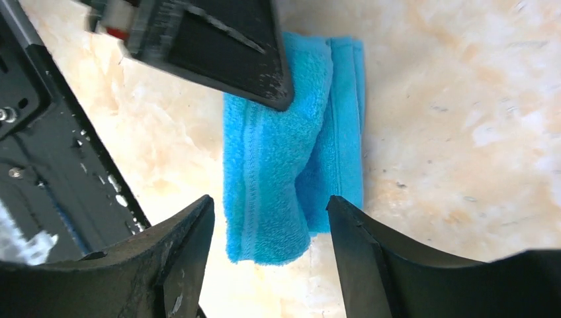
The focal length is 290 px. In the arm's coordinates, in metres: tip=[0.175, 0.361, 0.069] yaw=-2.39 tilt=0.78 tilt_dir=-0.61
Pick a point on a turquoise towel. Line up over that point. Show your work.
Turquoise towel: at (293, 148)
Spot straight below the gripper: (275, 197)
Error right in the picture ≈ 0.008 m
Error up in the picture ≈ 0.026 m
Picture right, in the arm's axes = (cos(yaw), sin(yaw)) = (cos(-2.39), sin(-2.39)) = (-0.731, -0.683)
Picture up, in the arm's axes = (-sin(yaw), cos(yaw)) = (0.683, -0.731)
Move = error right · picture right + error up · picture up = 0.008 · (-0.731, -0.683) + 0.026 · (0.683, -0.731) = (0.012, -0.024) m
New position = tip + move = (0.175, 0.361) + (0.012, -0.024) = (0.187, 0.337) m
Distance to move = √(0.012² + (-0.024)²) = 0.027 m
Lined up to begin with (within 0.02 m)? 0.027 ≥ 0.02, so no
